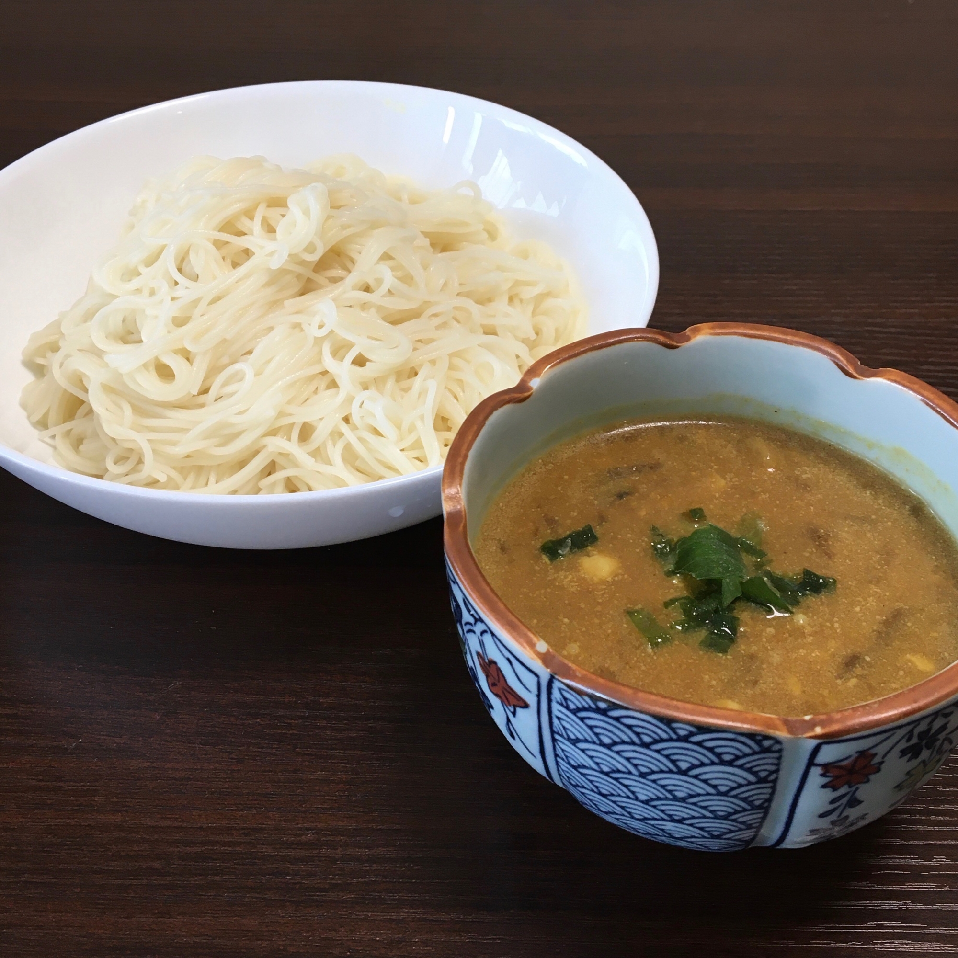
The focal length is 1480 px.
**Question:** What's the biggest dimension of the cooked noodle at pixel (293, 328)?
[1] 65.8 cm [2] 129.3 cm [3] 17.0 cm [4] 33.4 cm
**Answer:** 3

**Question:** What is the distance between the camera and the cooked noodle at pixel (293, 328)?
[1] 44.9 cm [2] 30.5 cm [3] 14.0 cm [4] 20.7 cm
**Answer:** 1

